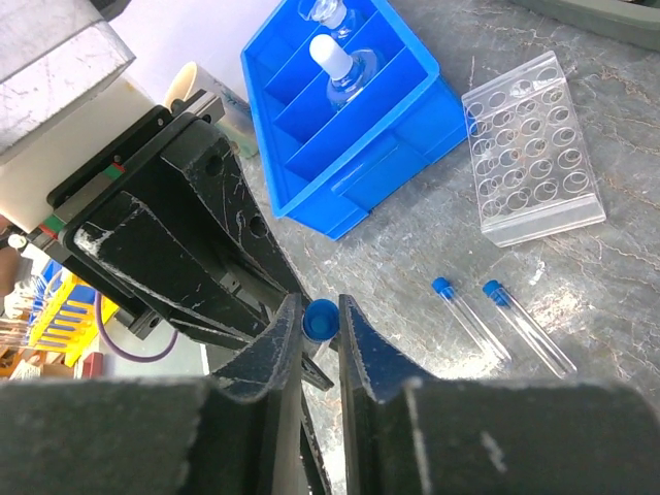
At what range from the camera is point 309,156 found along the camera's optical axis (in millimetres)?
451

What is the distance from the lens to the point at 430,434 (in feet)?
0.11

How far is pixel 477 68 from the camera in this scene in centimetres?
39.1

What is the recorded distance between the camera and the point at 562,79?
0.30 metres

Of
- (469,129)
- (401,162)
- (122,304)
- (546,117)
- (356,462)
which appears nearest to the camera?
(356,462)

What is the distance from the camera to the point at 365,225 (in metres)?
0.43

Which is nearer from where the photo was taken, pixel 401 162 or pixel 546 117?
pixel 546 117

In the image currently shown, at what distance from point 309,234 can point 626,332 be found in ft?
1.06

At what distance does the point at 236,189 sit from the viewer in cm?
15.0

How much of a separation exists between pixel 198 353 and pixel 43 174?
19.33 inches

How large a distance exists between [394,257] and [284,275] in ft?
0.77

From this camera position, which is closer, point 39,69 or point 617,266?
point 39,69

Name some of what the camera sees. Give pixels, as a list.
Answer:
- clear tube rack (531,147)

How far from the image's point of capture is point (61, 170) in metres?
0.12

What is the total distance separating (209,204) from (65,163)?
45mm

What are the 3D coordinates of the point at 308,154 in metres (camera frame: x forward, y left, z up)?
(0.448, 0.021, 0.105)

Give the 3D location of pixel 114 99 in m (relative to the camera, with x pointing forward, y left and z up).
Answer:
(0.128, 0.068, 0.048)

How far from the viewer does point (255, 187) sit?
609mm
